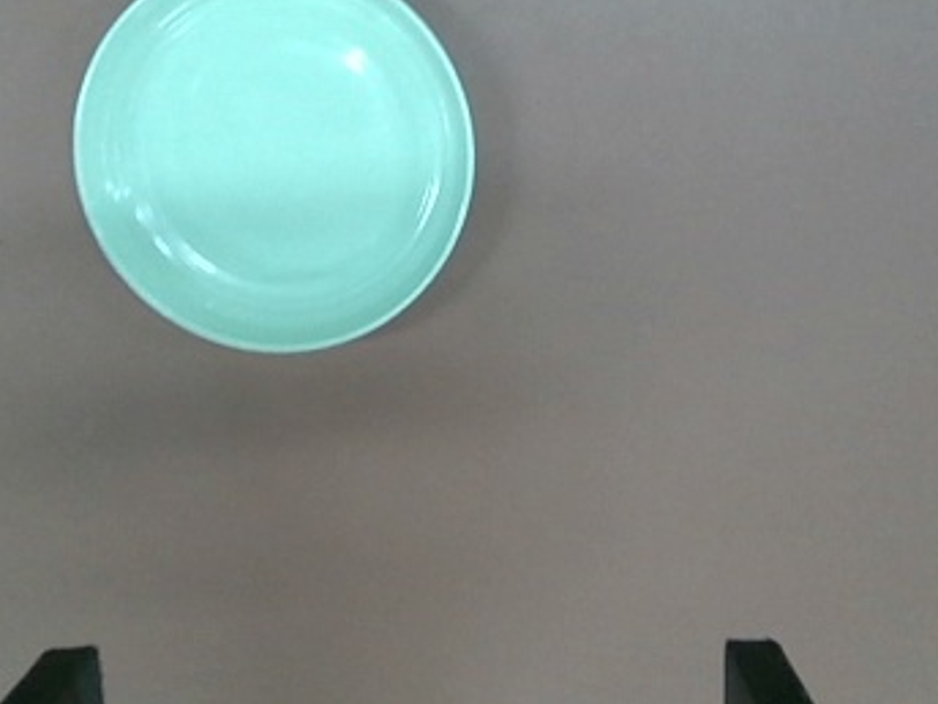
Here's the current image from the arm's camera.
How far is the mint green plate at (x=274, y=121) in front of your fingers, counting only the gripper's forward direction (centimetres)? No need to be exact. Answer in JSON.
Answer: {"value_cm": 39}
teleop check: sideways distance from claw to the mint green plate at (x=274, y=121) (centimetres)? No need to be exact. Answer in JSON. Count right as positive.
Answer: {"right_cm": -9}
